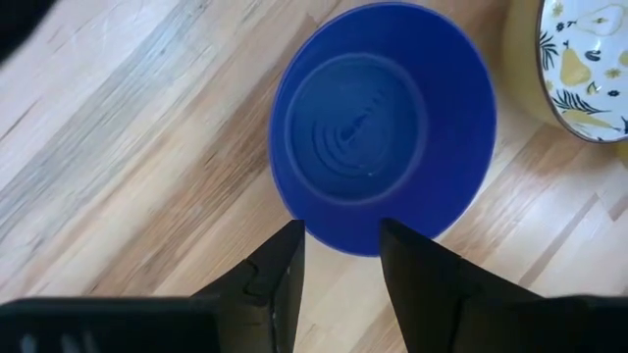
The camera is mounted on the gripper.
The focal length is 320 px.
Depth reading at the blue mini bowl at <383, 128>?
19.7 cm
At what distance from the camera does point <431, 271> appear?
7.0 cm
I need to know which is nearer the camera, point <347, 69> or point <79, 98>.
point <79, 98>
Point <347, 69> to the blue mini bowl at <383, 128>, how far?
4.2 cm
